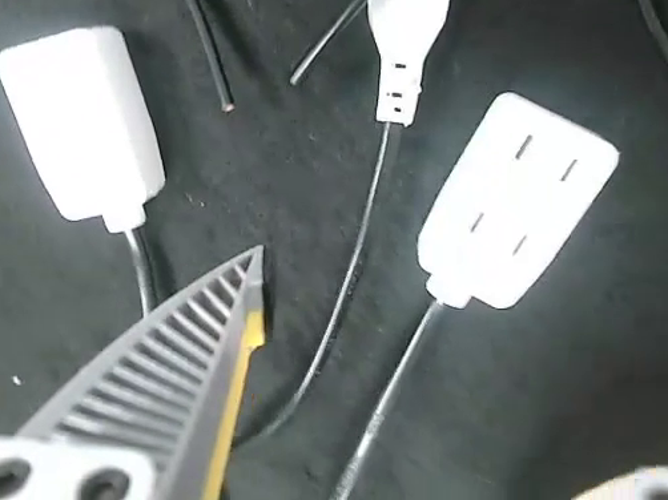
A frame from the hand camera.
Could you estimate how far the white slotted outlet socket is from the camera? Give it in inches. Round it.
around 6 in
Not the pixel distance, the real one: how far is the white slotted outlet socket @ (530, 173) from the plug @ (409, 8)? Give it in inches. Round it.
around 2 in
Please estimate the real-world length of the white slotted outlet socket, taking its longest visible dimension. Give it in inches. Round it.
around 2 in
